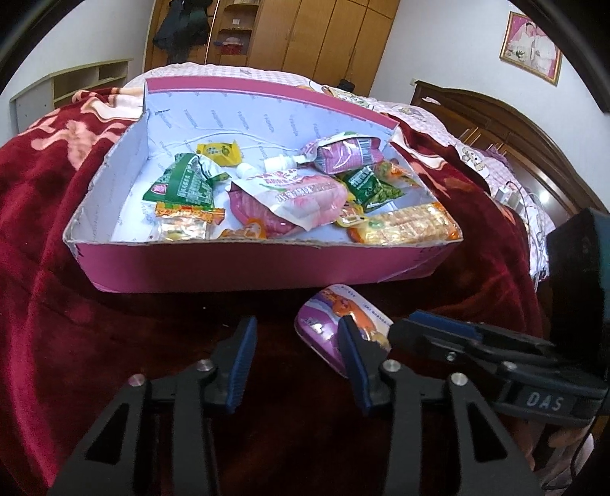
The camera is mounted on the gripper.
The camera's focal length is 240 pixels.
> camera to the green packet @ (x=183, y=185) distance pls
144 mm
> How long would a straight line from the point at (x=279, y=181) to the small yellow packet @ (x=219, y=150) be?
91 mm
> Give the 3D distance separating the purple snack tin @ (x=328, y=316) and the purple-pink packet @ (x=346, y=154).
126 mm
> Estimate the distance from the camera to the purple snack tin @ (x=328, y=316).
133 mm
